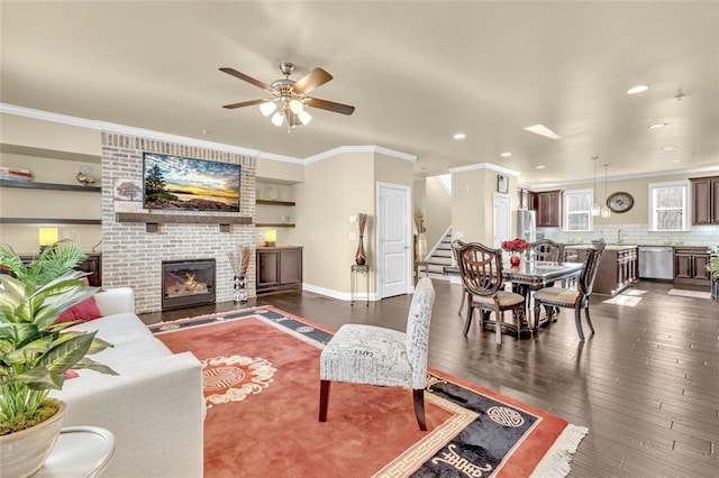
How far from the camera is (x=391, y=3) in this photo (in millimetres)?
2258

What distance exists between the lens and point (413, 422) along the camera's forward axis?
2137mm

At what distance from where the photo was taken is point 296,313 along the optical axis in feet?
16.2

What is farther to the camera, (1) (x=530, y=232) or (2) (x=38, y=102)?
(1) (x=530, y=232)

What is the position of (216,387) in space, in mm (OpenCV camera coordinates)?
(-1104, 1147, 2596)

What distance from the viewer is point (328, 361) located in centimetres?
209

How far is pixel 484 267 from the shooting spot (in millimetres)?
3693

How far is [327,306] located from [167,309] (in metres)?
2.49

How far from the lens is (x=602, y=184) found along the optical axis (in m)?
9.41

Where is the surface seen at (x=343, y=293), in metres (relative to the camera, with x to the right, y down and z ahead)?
(-0.30, 0.99, 6.10)

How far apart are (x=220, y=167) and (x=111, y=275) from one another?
2.33 m

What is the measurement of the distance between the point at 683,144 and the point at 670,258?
348 centimetres

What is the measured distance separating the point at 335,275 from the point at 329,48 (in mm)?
4168

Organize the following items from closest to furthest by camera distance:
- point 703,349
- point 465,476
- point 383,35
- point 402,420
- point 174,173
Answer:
point 465,476 < point 402,420 < point 383,35 < point 703,349 < point 174,173

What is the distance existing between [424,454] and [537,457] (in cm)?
61

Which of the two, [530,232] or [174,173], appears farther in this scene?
[530,232]

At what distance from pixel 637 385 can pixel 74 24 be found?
5.12 meters

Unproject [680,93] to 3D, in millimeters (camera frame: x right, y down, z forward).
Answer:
(3488, -1582, 3662)

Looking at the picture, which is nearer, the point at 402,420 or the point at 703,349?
the point at 402,420

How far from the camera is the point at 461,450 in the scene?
187 centimetres

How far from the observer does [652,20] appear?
7.93ft

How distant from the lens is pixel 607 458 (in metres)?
1.82

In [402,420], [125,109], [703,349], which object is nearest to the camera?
[402,420]
